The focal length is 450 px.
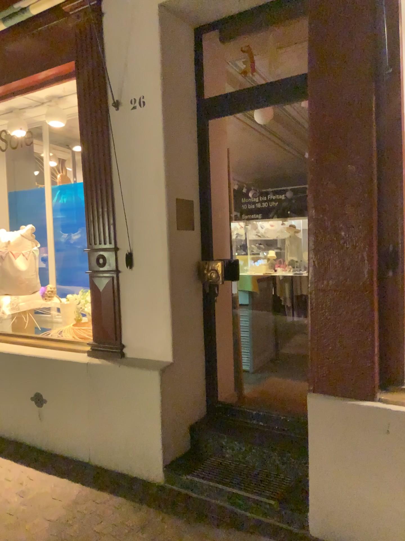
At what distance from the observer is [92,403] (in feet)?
9.95

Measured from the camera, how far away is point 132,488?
2668 mm

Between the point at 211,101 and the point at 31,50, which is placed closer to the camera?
the point at 211,101

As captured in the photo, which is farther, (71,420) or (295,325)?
(295,325)

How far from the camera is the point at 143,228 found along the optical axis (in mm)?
2893

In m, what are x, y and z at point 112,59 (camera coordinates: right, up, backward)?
(-0.59, 1.34, -2.95)

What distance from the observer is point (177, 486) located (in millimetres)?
2619

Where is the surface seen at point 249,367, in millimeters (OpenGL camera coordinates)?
(442, -962, -4215)

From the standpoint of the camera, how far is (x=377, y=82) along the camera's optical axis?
2.05 meters

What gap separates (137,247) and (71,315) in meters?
1.26

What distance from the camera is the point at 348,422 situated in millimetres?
2074

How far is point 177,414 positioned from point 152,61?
223 cm

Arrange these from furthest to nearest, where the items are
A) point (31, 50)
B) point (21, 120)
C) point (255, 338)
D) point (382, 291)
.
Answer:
1. point (255, 338)
2. point (21, 120)
3. point (31, 50)
4. point (382, 291)

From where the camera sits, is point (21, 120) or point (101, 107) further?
point (21, 120)

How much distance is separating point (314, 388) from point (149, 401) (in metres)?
1.06

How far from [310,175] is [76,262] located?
2905 millimetres

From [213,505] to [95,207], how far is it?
200 cm

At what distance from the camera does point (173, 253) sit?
2.87 metres

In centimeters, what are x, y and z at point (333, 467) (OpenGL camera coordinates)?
(62, -95, -212)

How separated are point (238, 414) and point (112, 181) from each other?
5.86ft

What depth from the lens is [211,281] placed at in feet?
10.1

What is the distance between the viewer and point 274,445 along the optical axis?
2689 millimetres

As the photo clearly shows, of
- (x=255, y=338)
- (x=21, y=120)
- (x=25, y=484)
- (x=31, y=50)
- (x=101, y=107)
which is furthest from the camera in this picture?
(x=255, y=338)
